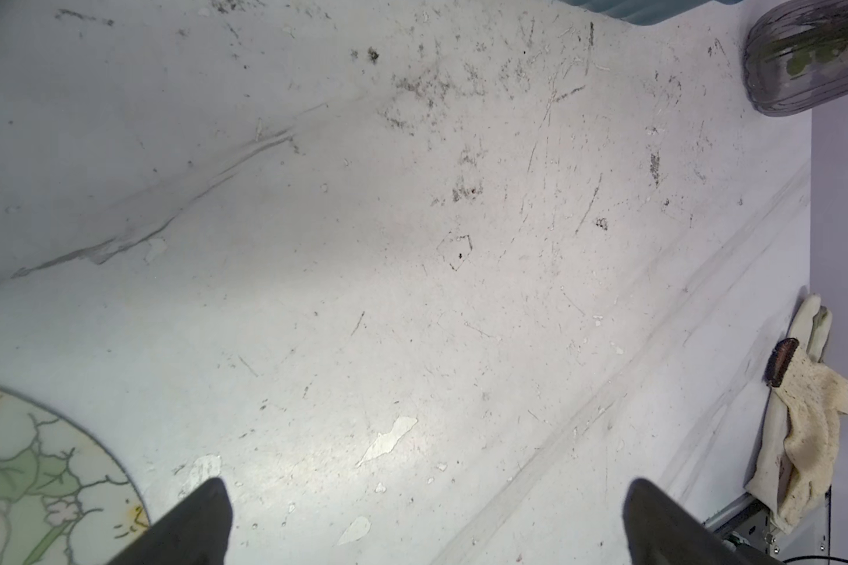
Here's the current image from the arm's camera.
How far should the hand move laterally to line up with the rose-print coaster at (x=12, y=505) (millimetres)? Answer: Left: 154 mm.
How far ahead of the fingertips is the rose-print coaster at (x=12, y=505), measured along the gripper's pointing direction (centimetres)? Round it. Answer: 3 cm.
